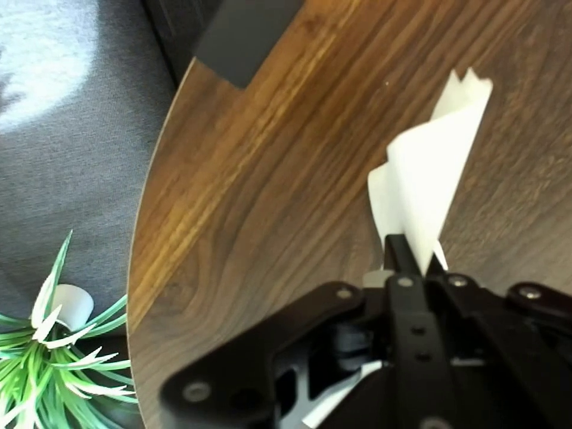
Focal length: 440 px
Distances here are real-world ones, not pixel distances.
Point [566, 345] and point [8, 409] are 38.0 inches apart.
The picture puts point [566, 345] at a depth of 4.1 inches.
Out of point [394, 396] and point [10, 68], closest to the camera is point [394, 396].
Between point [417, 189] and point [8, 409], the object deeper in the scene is point [8, 409].
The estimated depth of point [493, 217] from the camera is 9.1 inches.
